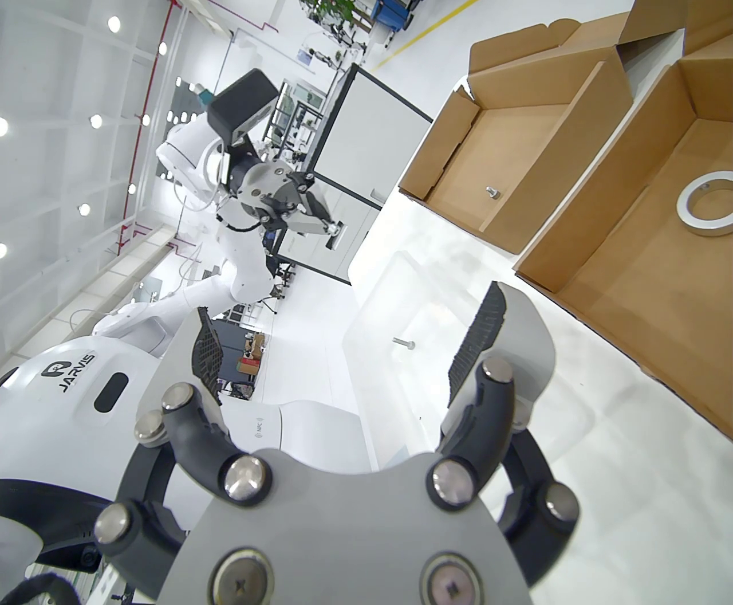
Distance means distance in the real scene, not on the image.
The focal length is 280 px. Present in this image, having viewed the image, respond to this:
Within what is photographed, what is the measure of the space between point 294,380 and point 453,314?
126.15 inches

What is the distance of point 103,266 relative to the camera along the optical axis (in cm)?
527.0

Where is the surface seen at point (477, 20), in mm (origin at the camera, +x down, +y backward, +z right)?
(-2220, -2038, 1037)

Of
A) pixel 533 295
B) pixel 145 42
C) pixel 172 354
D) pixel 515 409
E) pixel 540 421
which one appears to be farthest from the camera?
pixel 145 42

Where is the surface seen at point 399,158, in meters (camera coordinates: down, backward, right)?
(-0.521, -1.047, 0.186)

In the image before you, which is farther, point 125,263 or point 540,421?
point 125,263

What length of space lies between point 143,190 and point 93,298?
2248 millimetres

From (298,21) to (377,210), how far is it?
559.2cm

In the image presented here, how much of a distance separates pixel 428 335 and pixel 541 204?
0.792 feet

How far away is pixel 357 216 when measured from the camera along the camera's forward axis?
3.871 feet

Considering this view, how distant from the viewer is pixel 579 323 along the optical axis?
0.256m

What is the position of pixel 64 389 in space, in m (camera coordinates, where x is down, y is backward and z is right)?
(0.124, -0.341, -0.370)

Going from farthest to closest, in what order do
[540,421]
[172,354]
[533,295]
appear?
[533,295]
[540,421]
[172,354]

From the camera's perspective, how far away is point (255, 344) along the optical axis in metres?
4.947

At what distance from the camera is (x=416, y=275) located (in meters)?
0.441

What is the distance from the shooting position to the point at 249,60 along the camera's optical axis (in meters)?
4.922

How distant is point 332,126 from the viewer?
94.2cm

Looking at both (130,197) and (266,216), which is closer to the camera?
(266,216)

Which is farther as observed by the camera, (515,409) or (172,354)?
(172,354)

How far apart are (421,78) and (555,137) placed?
10.450 ft

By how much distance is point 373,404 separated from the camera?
38.4cm

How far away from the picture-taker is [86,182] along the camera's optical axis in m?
4.308

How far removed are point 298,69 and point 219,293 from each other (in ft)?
20.472
